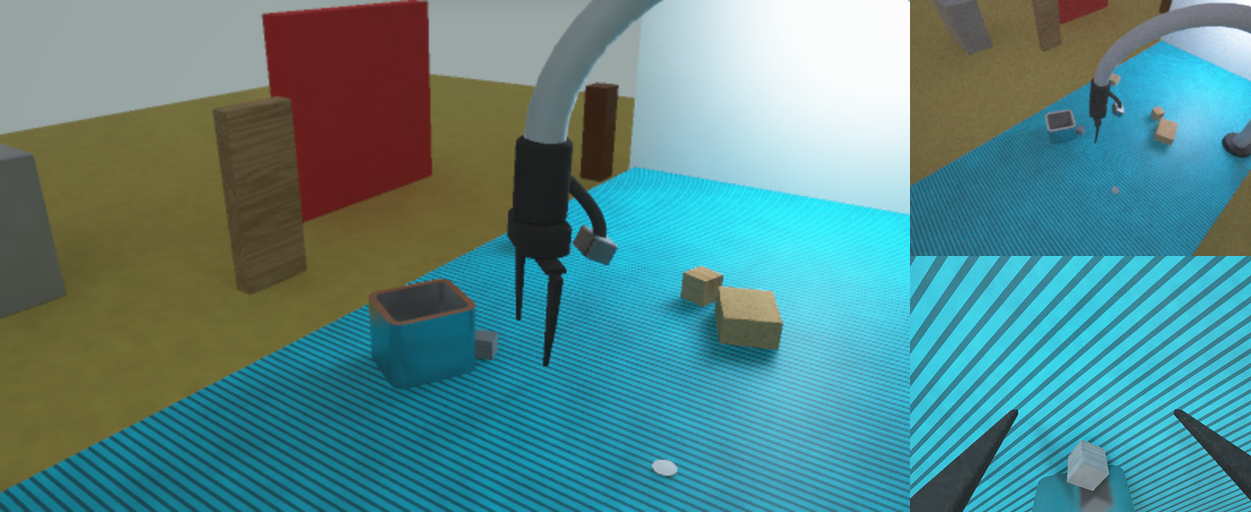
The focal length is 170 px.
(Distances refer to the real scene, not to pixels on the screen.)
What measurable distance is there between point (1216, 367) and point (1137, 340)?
0.056 m

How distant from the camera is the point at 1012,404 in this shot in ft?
0.375

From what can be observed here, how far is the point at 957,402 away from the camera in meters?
0.113

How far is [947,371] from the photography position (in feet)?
0.337

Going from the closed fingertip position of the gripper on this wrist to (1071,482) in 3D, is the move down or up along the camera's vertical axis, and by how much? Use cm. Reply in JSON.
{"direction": "down", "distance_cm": 5.3}

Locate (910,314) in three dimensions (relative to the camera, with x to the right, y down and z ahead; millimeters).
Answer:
(-91, -37, 88)

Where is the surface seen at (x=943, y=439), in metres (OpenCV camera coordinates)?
(-0.104, 0.042, 0.127)

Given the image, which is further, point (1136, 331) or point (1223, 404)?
point (1223, 404)

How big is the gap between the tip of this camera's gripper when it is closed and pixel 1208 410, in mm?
84

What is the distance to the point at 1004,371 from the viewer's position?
10.3 centimetres

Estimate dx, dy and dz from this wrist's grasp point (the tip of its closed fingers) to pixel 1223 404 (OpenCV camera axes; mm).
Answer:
(91, -3, 13)

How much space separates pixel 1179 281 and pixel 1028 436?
5.34 inches

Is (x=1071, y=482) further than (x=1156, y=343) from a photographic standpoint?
Yes

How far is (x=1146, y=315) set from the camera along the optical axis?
91 millimetres

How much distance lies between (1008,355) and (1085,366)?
0.047 meters

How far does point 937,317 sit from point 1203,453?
20.9cm

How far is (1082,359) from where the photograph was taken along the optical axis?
0.332 feet

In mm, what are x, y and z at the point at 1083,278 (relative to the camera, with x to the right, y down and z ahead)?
(2, -52, 83)

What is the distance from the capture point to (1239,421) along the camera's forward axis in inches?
4.90

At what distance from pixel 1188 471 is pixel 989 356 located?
0.605ft

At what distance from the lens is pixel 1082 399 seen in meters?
0.114

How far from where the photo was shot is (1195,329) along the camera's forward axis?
0.095 meters

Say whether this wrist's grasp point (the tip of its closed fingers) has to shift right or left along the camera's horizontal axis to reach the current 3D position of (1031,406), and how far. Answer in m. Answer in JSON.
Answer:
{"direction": "left", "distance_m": 0.044}

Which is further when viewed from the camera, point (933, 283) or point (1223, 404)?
point (1223, 404)

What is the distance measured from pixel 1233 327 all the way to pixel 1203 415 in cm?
6.1
